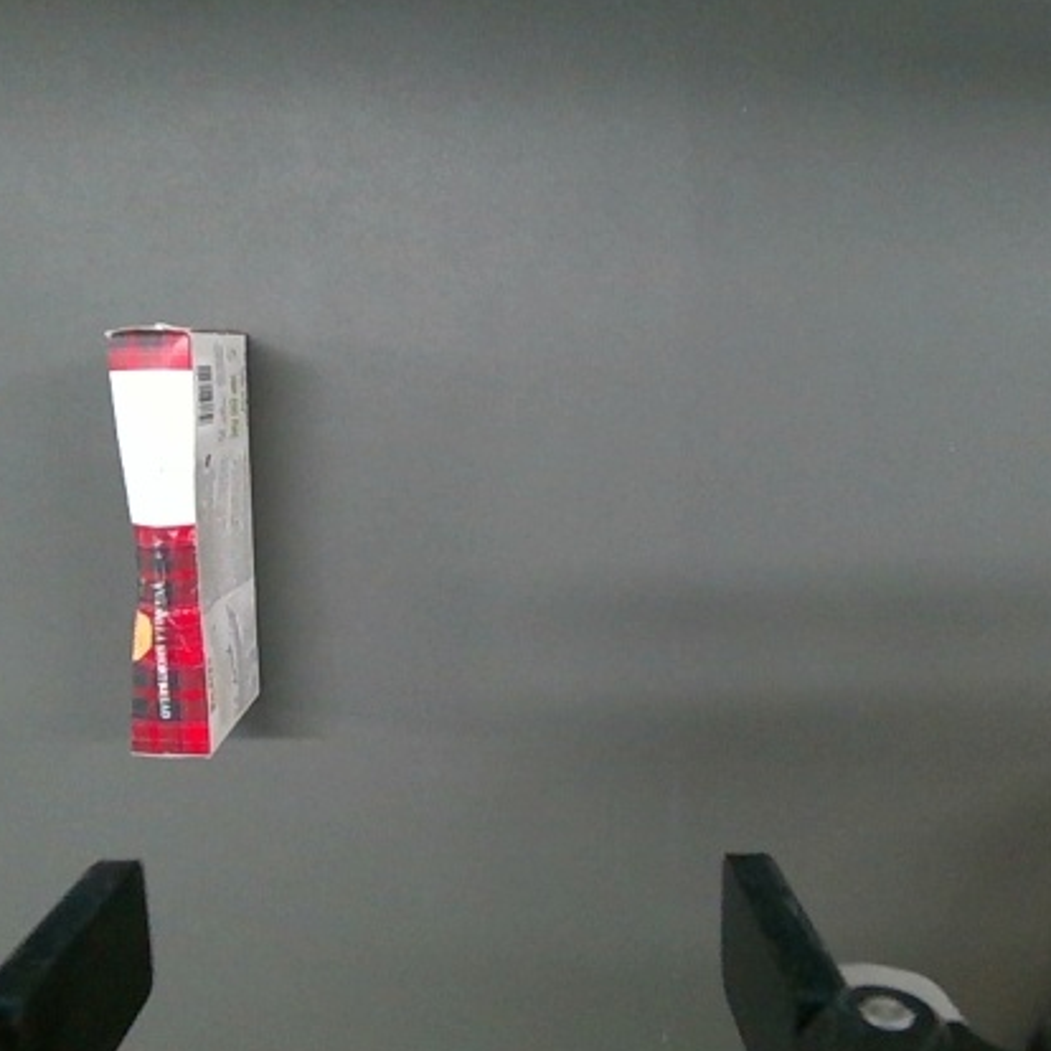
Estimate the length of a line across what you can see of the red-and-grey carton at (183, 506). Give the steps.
True span ≈ 20.3 cm
Edge pixels: (176, 329), (193, 756)
Span in the image = √((193 − 176)² + (756 − 329)²) = 427 px
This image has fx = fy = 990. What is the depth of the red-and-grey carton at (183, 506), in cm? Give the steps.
Distance = focal length × true span ÷ span in the image = 990 × 20.3 ÷ 427 = 47.1 cm
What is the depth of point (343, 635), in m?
0.560
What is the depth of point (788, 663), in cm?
56.4
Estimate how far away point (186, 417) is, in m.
0.445
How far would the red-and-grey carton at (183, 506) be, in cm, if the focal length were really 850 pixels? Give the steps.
Distance = focal length × true span ÷ span in the image = 850 × 20.3 ÷ 427 = 40.4 cm
